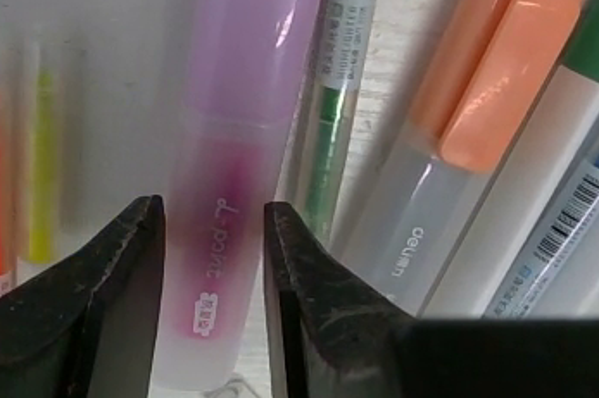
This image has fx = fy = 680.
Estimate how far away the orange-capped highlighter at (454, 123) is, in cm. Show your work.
Actual size ≈ 2.2 cm
Endpoints: (413, 103), (504, 149)
Size in the image = sqrt((504 - 413)^2 + (149 - 103)^2) = 102 px
Depth = focal length * actual size / size in the image = 680 * 2.2 / 102 = 14.7 cm
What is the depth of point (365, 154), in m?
0.162
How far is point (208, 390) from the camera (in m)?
0.176
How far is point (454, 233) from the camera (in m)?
0.162
